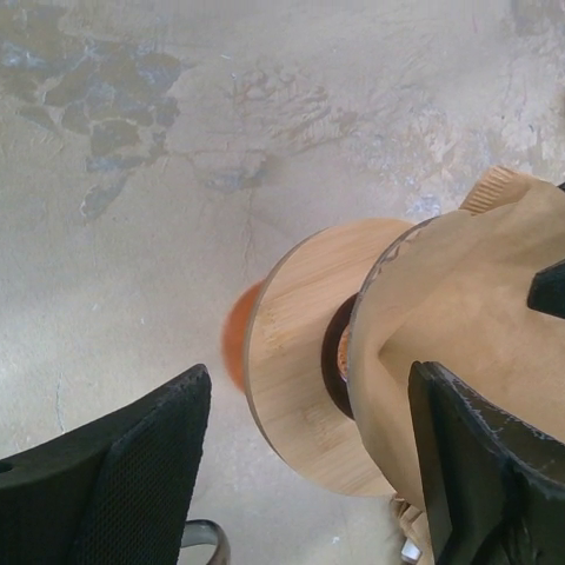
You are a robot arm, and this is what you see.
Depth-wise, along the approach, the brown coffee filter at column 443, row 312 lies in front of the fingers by 11mm.
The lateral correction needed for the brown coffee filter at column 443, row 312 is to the right.
